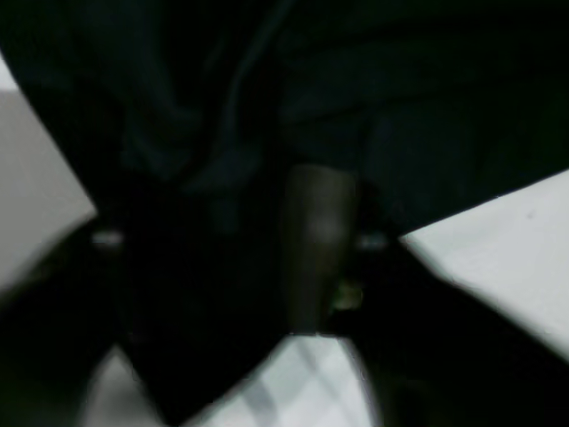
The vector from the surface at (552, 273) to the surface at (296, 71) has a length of 17.0 centimetres.
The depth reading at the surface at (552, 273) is 20.8 centimetres.
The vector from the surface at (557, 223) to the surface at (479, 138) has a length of 7.6 centimetres.
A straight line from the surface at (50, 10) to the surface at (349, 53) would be 8.7 centimetres long.
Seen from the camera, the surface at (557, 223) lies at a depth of 19.8 centimetres.
